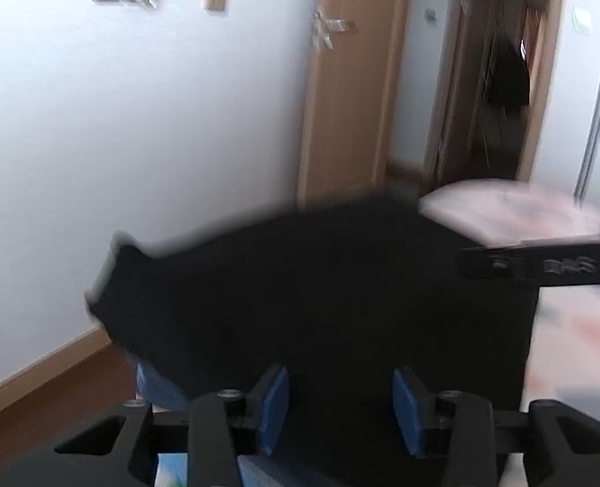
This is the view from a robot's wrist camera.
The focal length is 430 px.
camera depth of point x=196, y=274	0.204 m.
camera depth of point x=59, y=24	0.805 m.
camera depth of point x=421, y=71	3.013 m.
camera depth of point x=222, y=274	0.208 m.
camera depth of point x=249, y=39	1.338 m.
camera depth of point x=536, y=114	1.736 m.
